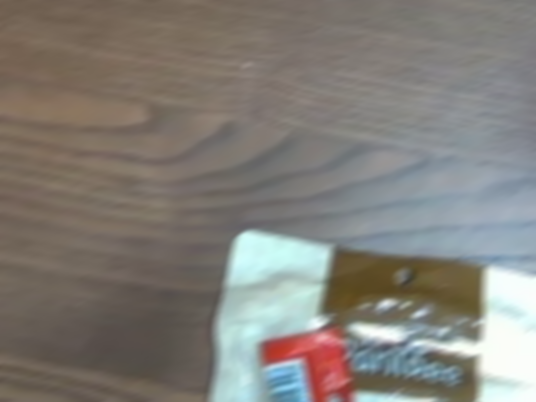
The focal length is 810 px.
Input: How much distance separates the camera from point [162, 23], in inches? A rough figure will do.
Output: About 15in
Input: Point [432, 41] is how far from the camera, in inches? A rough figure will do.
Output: About 15in
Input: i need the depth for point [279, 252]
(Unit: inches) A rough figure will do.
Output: About 14in
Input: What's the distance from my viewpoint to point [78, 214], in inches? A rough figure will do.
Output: About 15in
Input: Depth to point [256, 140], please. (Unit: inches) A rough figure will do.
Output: About 15in
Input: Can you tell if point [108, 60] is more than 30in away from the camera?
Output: No
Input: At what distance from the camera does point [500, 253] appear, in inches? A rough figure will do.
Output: About 14in
